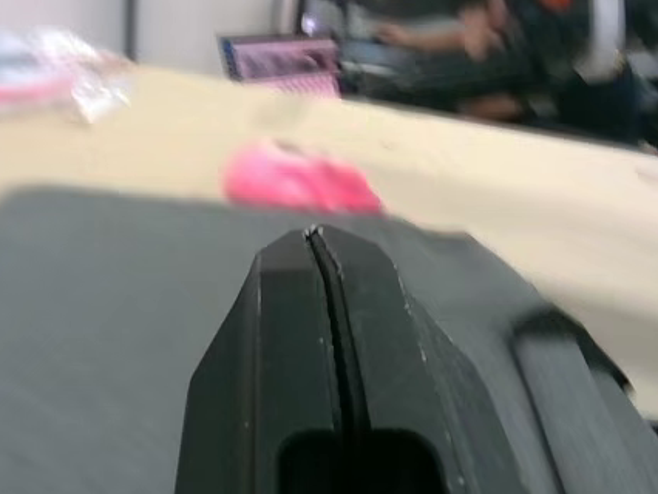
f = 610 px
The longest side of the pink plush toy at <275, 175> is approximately 10.0 centimetres.
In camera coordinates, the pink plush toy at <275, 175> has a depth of 41.5 centimetres.
